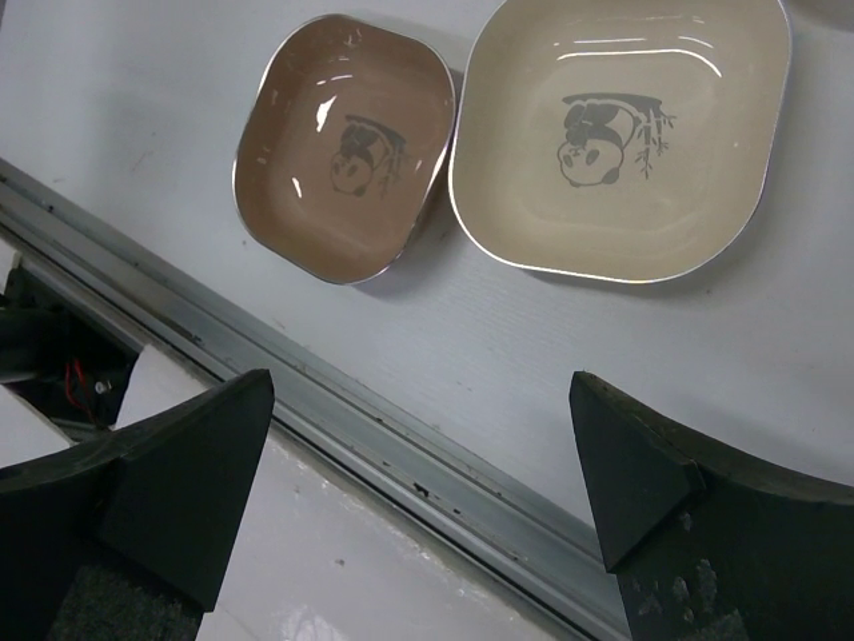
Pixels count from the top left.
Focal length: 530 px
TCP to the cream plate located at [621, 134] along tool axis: 16.3 centimeters
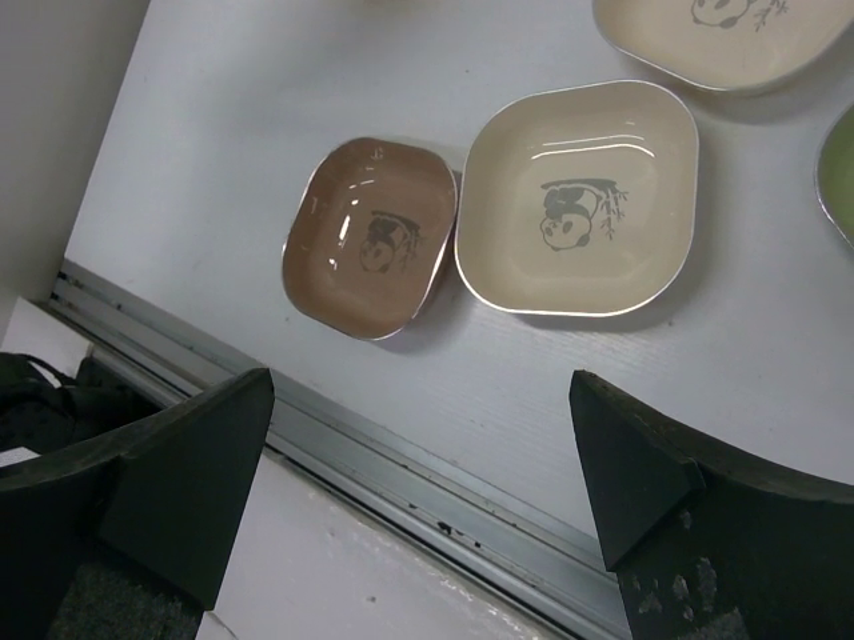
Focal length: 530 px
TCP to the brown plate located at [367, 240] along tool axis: 23.8 centimeters
